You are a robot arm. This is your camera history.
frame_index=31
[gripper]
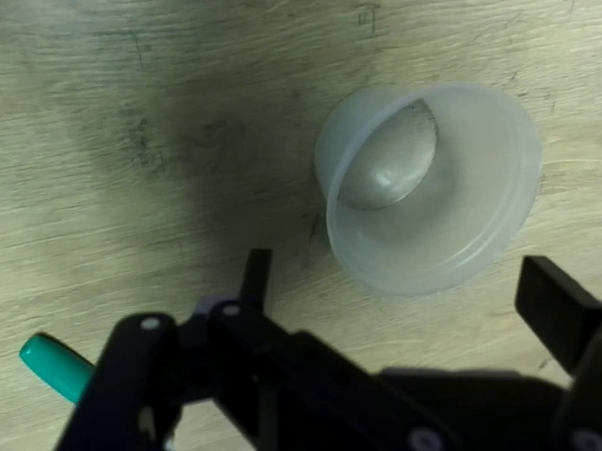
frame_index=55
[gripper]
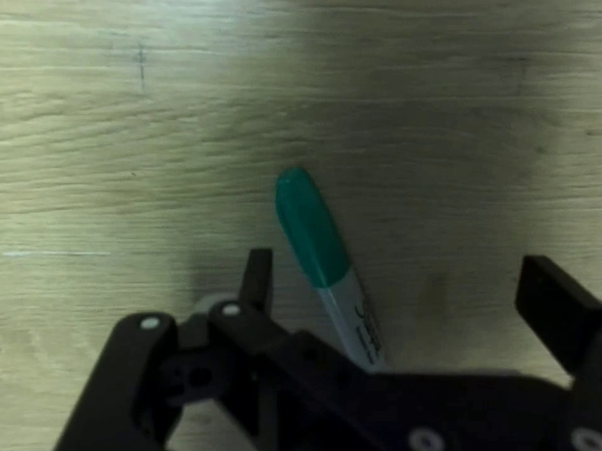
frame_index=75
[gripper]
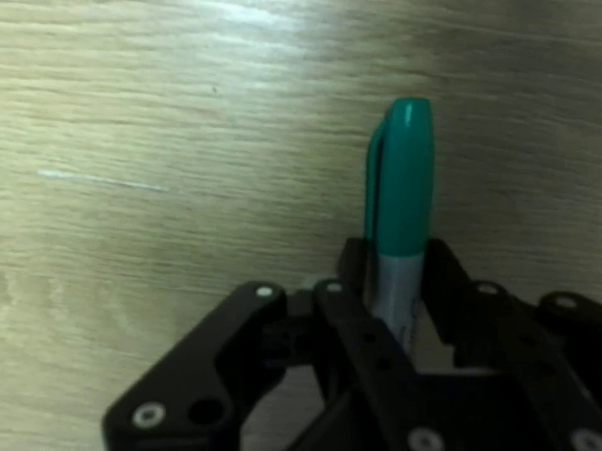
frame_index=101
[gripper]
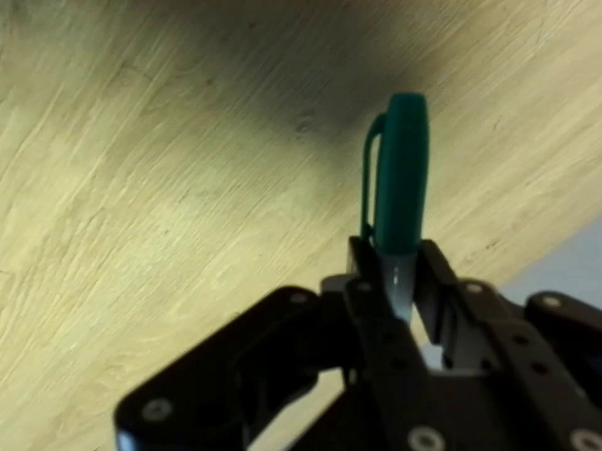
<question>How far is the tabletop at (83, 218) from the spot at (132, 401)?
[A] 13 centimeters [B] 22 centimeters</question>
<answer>[B] 22 centimeters</answer>
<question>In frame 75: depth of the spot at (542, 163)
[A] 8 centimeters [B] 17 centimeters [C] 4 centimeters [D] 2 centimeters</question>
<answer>[B] 17 centimeters</answer>
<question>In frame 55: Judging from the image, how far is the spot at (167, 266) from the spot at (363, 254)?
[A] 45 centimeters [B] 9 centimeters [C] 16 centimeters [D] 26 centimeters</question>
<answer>[B] 9 centimeters</answer>
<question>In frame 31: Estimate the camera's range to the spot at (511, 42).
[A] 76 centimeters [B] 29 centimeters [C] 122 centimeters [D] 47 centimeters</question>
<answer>[B] 29 centimeters</answer>
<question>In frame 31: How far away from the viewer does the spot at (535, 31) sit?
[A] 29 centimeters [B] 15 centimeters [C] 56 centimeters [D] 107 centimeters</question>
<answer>[A] 29 centimeters</answer>
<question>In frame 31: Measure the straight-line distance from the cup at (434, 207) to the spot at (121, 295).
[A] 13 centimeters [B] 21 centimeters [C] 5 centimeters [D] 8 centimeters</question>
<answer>[B] 21 centimeters</answer>
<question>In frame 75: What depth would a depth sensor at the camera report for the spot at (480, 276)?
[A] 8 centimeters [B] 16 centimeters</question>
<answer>[B] 16 centimeters</answer>
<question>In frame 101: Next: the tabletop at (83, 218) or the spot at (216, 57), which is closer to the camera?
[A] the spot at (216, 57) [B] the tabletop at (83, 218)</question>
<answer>[A] the spot at (216, 57)</answer>
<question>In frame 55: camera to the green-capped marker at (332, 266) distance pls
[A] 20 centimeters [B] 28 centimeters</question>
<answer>[A] 20 centimeters</answer>
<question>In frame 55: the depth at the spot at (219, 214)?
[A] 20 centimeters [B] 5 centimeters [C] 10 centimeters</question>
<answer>[A] 20 centimeters</answer>
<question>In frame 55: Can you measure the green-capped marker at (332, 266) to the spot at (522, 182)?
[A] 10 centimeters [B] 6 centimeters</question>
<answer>[A] 10 centimeters</answer>
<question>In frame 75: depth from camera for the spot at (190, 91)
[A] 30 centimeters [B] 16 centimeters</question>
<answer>[B] 16 centimeters</answer>
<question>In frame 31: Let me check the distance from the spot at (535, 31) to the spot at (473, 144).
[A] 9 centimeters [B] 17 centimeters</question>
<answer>[A] 9 centimeters</answer>
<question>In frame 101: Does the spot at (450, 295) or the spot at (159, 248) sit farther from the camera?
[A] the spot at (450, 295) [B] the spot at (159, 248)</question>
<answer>[B] the spot at (159, 248)</answer>
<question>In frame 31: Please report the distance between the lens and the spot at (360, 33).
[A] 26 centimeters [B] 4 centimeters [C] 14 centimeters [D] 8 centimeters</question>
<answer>[A] 26 centimeters</answer>
